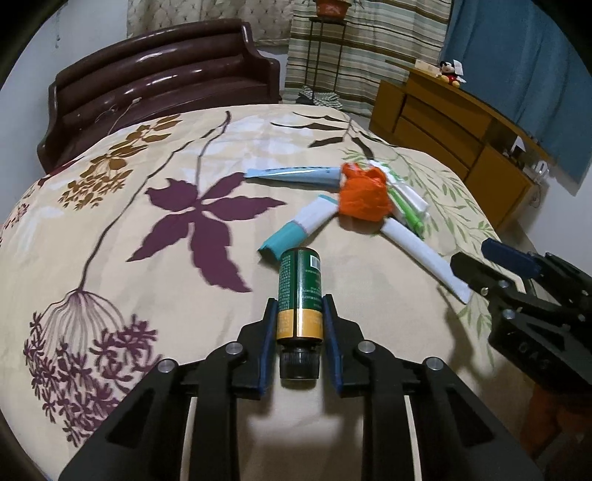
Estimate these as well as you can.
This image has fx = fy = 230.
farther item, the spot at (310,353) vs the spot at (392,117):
the spot at (392,117)
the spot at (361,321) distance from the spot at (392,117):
1782 mm
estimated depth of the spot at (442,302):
143 mm
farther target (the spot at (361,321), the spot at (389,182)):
the spot at (389,182)
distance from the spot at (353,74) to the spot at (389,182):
2131 mm
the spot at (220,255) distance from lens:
148 mm
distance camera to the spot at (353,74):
1596 mm
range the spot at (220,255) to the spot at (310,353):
88 mm
